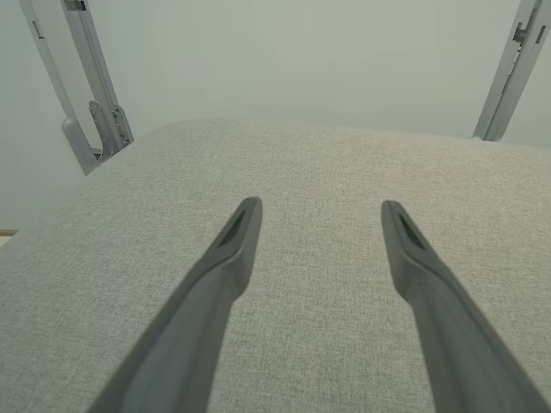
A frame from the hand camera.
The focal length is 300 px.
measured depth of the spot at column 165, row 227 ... 28 cm
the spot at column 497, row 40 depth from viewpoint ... 54 cm
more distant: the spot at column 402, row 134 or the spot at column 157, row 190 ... the spot at column 402, row 134
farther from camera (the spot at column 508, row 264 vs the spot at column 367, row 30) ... the spot at column 367, row 30
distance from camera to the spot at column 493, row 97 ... 60 cm
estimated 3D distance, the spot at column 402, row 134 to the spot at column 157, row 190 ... 33 cm
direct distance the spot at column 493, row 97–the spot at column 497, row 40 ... 12 cm
